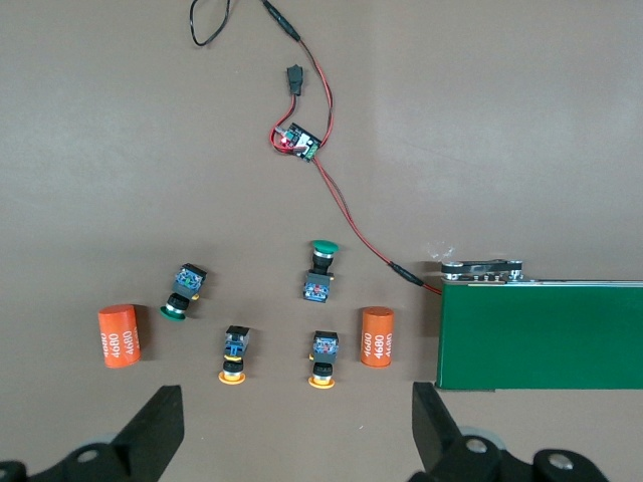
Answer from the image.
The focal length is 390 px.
<question>Which side of the cylinders seen at column 119, row 334, right or left in the image, would need padding to protect it from a sideways knock against the yellow buttons seen at column 234, row 354?</question>
<answer>right</answer>
<question>If a tool must reach the cylinders seen at column 119, row 334 from the side not facing the yellow buttons seen at column 234, row 354, is that left or right, from the camera's view?</question>
<answer>left</answer>
<question>If this image were displayed normally, would the green buttons seen at column 182, row 292 show up on the right or left half?</question>
<answer>left</answer>
